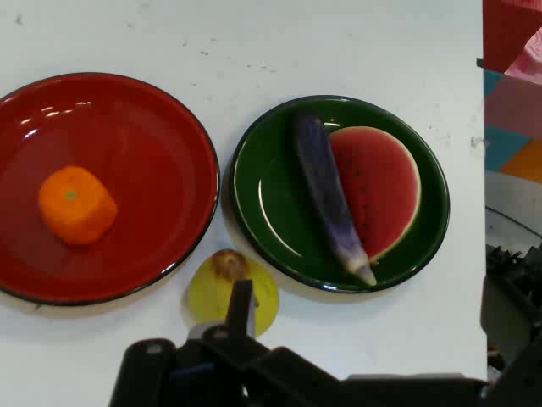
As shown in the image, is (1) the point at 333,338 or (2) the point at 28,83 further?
(2) the point at 28,83

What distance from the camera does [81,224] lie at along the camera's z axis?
446 mm

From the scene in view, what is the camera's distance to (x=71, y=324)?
44.8 cm

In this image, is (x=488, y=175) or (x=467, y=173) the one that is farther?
(x=488, y=175)

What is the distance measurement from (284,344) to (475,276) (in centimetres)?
20.9

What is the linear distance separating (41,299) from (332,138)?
1.046 ft

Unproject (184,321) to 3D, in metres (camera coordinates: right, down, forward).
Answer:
(-0.079, 0.107, 0.462)

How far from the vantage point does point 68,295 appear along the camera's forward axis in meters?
0.435

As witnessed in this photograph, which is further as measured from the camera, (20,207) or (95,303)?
(20,207)

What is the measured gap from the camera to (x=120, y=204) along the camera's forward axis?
1.642 ft

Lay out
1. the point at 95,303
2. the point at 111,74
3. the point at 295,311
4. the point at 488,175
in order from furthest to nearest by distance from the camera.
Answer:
the point at 488,175, the point at 111,74, the point at 295,311, the point at 95,303

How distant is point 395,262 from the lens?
49.1cm

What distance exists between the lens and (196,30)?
2.048 feet

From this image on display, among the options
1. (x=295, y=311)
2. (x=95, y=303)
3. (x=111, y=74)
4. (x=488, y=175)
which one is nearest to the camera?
(x=95, y=303)

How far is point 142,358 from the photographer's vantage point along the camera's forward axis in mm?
117

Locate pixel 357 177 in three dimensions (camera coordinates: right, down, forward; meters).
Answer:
(0.088, -0.026, 0.521)

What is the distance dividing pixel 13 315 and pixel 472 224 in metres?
0.454

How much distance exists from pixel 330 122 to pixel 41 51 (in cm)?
33.4

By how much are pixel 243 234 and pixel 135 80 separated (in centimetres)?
19.4

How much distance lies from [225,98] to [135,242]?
199 millimetres

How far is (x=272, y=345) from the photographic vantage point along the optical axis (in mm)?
460

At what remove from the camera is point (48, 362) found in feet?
1.416

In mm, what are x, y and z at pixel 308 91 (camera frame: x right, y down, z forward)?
(44, -132, 603)
